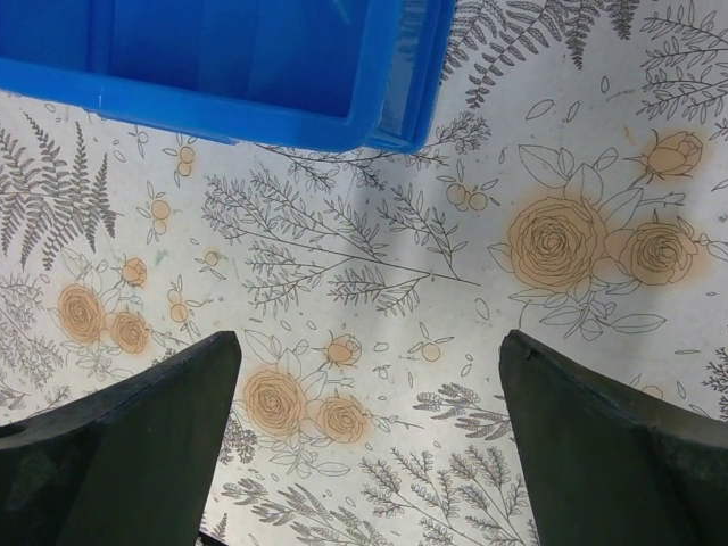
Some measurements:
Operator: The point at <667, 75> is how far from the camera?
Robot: 0.190 m
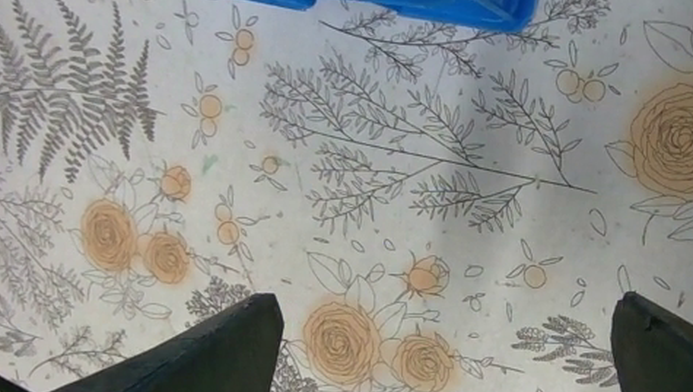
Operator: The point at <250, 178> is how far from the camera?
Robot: 0.308 m
